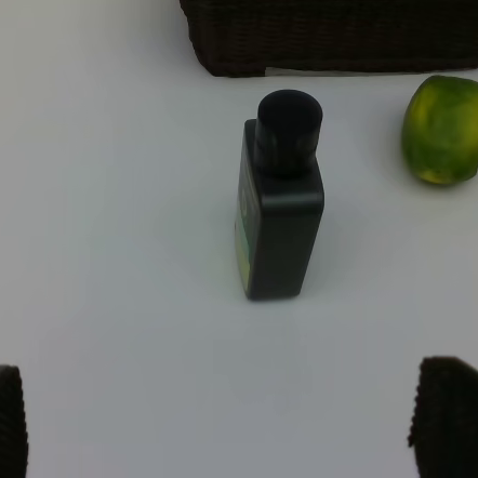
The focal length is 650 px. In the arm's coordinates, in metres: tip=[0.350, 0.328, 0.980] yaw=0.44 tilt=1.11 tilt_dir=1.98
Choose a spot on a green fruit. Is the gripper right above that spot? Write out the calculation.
Green fruit: pixel (451, 116)
Spot straight below the gripper: below the image
Offset right in the image ≈ 0.173 m
Offset up in the image ≈ 0.277 m
Image right, in the arm's axes = (cos(yaw), sin(yaw)) = (cos(0.44), sin(0.44)) = (0.905, 0.426)
Image up, in the arm's axes = (-sin(yaw), cos(yaw)) = (-0.426, 0.905)
Move = offset right × image right + offset up × image up = 0.173 × (0.905, 0.426) + 0.277 × (-0.426, 0.905) = (0.039, 0.324) m
Goal = tip + move = (0.350, 0.328) + (0.039, 0.324) = (0.389, 0.652) m
Distance to move = √(0.039² + 0.324²) = 0.326 m
Lined up (within 0.02 m)? 0.326 ≥ 0.02, so no
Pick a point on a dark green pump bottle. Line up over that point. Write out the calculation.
Dark green pump bottle: pixel (280, 197)
Spot straight below the gripper: below the image
Offset right in the image ≈ 0.046 m
Offset up in the image ≈ 0.168 m
Image right, in the arm's axes = (cos(yaw), sin(yaw)) = (cos(0.44), sin(0.44)) = (0.905, 0.426)
Image up, in the arm's axes = (-sin(yaw), cos(yaw)) = (-0.426, 0.905)
Move = offset right × image right + offset up × image up = 0.046 × (0.905, 0.426) + 0.168 × (-0.426, 0.905) = (-0.030, 0.172) m
Goal = tip + move = (0.350, 0.328) + (-0.030, 0.172) = (0.320, 0.500) m
Distance to move = √((-0.030)² + 0.172²) = 0.175 m
Already lined up (within 0.02 m)? 0.175 ≥ 0.02, so no
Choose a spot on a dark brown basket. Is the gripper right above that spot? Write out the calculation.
Dark brown basket: pixel (358, 15)
Spot straight below the gripper: below the image
Offset right in the image ≈ 0.120 m
Offset up in the image ≈ 0.361 m
Image right, in the arm's axes = (cos(yaw), sin(yaw)) = (cos(0.44), sin(0.44)) = (0.905, 0.426)
Image up, in the arm's axes = (-sin(yaw), cos(yaw)) = (-0.426, 0.905)
Move = offset right × image right + offset up × image up = 0.120 × (0.905, 0.426) + 0.361 × (-0.426, 0.905) = (-0.045, 0.378) m
Goal = tip + move = (0.350, 0.328) + (-0.045, 0.378) = (0.305, 0.706) m
Distance to move = √((-0.045)² + 0.378²) = 0.381 m
Lined up (within 0.02 m)? 0.381 ≥ 0.02, so no
